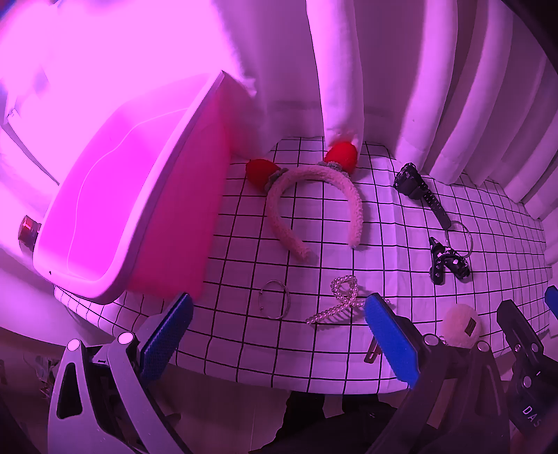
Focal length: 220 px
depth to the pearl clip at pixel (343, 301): 24.7cm.
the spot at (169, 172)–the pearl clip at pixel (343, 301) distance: 23.7cm.
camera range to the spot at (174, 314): 8.5cm.
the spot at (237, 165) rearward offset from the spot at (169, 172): 23.8cm.
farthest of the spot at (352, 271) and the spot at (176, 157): The spot at (352, 271).
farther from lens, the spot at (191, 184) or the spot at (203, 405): The spot at (203, 405).
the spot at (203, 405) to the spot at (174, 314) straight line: 105.9cm.
